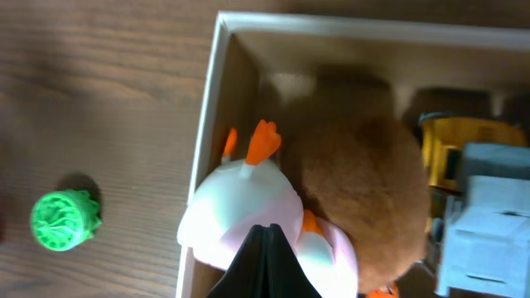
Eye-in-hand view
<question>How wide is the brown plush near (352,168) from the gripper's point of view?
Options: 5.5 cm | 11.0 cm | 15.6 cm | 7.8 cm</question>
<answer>5.5 cm</answer>
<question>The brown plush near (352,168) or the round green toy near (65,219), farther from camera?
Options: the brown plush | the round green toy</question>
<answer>the round green toy</answer>
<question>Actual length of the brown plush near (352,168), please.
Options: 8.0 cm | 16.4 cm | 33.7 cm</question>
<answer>8.0 cm</answer>
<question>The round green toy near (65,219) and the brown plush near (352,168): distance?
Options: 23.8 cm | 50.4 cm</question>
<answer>23.8 cm</answer>
